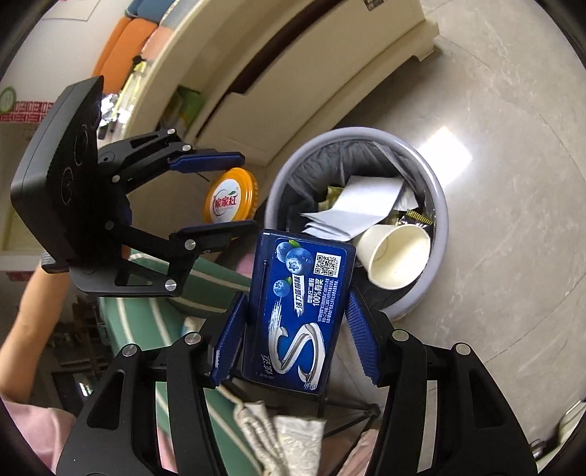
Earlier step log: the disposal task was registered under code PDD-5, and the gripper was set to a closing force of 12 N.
Give me the range from the camera to point 168,167.
Somewhere near 140 mm.
What depth would a depth sensor at the camera report for the blue gum box @ 297,311?
Close to 103 mm.
distance point 404,197 and point 221,415
Best guess: 375 mm.
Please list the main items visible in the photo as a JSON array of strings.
["black grippers", "dark blue package", "orange round container", "waste bin", "paper cup", "crumpled white paper", "cream furniture", "green striped fabric", "tiled floor"]
Tell me the distance between the blue gum box @ 297,311 and point 441,335.
Best guess: 422 mm.
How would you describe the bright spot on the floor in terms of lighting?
A reflection of bright light.
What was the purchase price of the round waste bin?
The purchase price of the bin cannot be determined from the photo.
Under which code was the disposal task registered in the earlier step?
The disposal task was registered under code PDD-5.
